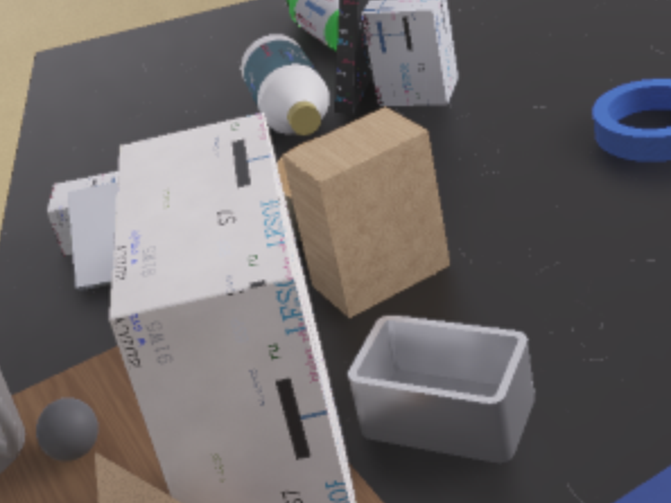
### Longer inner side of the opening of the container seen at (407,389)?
about 3.6 inches

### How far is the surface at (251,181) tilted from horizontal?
about 0°

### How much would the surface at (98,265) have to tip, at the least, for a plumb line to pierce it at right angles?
about 38°

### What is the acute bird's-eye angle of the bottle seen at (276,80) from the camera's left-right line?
about 74°

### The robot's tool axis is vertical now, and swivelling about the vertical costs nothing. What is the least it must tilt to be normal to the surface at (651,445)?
about 0°

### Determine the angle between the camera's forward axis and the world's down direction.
about 56°

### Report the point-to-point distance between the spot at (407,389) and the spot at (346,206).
about 6.3 inches

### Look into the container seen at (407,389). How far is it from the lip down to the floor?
about 1.7 inches

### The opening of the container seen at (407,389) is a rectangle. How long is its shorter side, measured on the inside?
about 2.3 inches

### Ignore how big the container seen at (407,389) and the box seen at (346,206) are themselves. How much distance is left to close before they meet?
about 2.9 inches

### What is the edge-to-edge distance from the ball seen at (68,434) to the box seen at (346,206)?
about 8.0 inches

